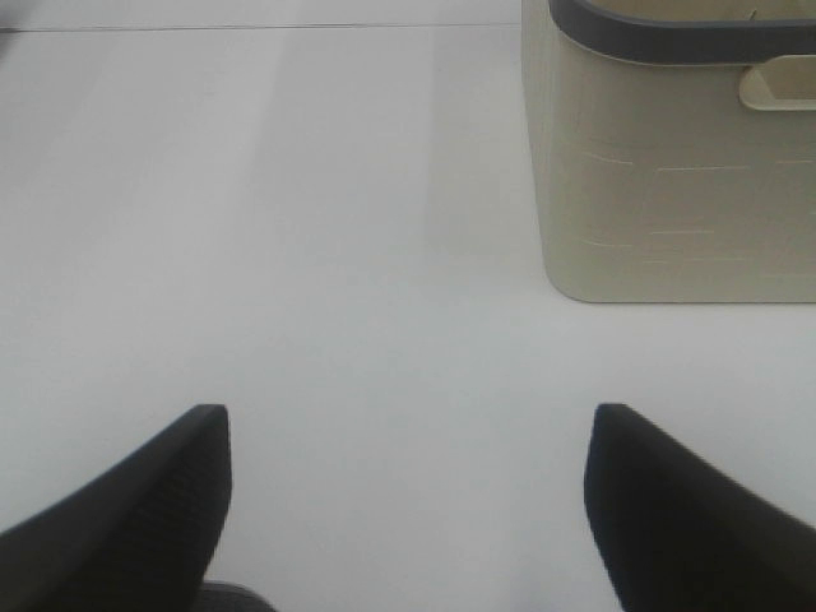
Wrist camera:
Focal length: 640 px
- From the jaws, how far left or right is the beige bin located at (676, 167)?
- right: 14.6 centimeters
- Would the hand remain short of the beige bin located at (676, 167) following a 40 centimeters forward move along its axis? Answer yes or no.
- no
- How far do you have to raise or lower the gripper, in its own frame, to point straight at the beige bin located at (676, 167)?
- up: 0.9 centimeters
